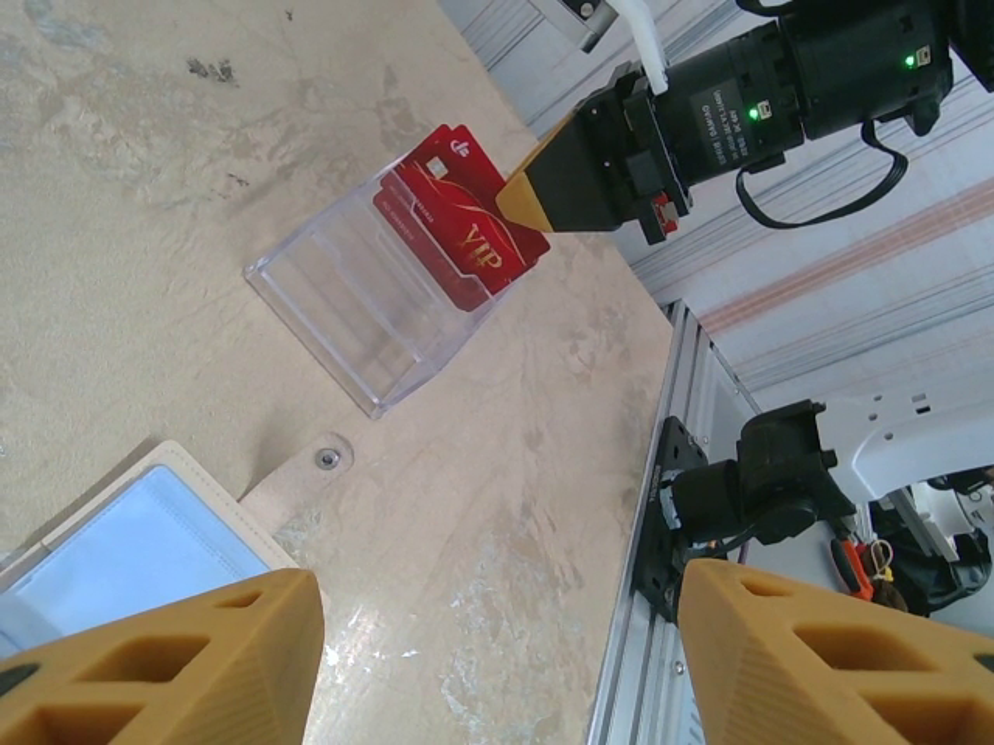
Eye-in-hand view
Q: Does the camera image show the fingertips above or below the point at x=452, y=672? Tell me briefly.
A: In the camera image, the fingertips are above the point at x=452, y=672.
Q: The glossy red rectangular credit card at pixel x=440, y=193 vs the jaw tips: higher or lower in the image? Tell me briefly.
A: In the image, the glossy red rectangular credit card at pixel x=440, y=193 appears higher than the jaw tips.
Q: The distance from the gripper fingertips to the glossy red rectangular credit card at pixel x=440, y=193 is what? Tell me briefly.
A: 11.6 in away.
